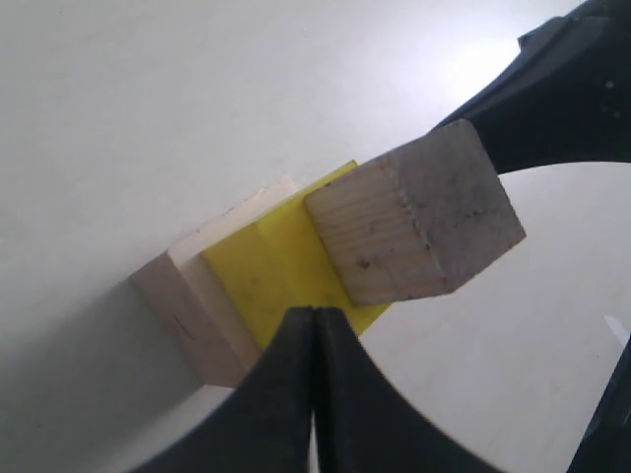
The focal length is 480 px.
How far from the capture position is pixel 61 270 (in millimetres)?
264

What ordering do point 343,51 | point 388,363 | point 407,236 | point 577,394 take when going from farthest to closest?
point 577,394, point 343,51, point 388,363, point 407,236

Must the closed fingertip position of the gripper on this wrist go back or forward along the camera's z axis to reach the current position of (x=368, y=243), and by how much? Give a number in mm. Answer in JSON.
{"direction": "forward", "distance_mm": 47}

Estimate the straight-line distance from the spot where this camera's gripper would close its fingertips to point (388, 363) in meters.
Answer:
0.26

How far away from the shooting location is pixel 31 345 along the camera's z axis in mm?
249

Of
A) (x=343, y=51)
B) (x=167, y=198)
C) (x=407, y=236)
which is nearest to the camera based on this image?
(x=407, y=236)

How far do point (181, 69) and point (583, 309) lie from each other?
440 mm

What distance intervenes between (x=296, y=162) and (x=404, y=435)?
0.984 feet

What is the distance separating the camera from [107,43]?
0.31 meters

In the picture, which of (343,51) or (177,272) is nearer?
(177,272)

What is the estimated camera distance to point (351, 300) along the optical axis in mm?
187

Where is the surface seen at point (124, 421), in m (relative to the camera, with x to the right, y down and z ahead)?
(-0.101, 0.110, 0.262)

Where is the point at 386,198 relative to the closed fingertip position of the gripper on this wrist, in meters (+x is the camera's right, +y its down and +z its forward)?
(0.021, -0.037, 0.032)

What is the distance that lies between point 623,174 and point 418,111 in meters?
0.33

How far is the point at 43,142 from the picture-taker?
275mm

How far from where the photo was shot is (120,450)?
25.7 cm

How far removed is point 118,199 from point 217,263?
4.15 inches

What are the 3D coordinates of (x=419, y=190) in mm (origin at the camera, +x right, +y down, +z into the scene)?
(33, -7, 151)

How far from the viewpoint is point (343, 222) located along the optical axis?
172 millimetres

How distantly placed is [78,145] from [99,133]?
0.01 metres

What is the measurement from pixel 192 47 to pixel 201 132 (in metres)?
0.06

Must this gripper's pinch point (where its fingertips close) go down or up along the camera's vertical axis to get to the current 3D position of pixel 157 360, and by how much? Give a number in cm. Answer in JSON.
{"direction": "down", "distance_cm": 5.1}

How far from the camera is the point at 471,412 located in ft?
1.27

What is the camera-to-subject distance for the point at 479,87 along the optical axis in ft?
1.62

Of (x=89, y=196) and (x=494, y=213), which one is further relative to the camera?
(x=89, y=196)

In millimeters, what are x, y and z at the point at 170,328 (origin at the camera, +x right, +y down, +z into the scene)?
(-82, 65, 278)

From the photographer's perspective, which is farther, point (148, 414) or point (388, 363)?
point (388, 363)
